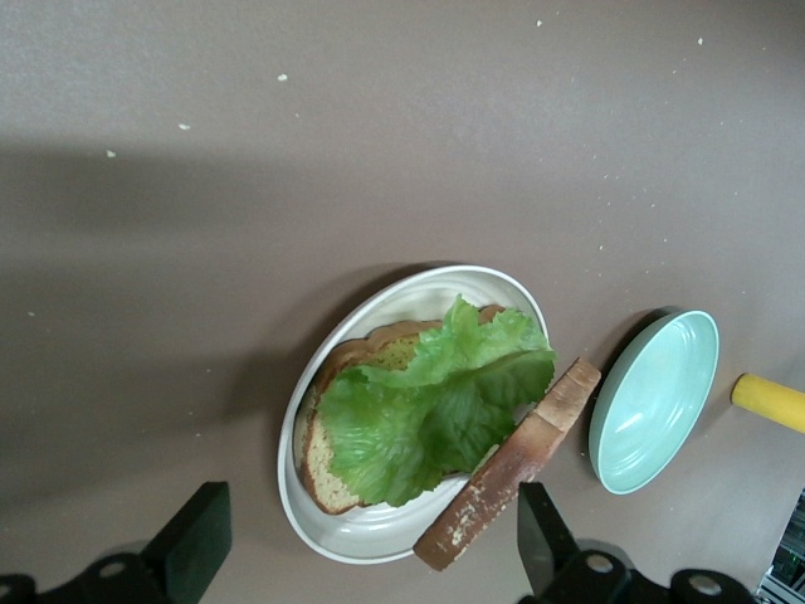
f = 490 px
Input: sideways move needed to align with the bread slice at [532, 443]?
1) 7.0 centimeters left 2) 7.0 centimeters right
Output: 2
Input: How far off is the blue plate at [655, 389] from the hand's fingertips?
1) 44.6 centimeters 2) 25.0 centimeters
Output: 1
Input: find the forward offset of the bread slice at [532, 443] from the fingertips along the gripper's axis
1) 6.7 centimeters 2) 4.6 centimeters
Output: 1
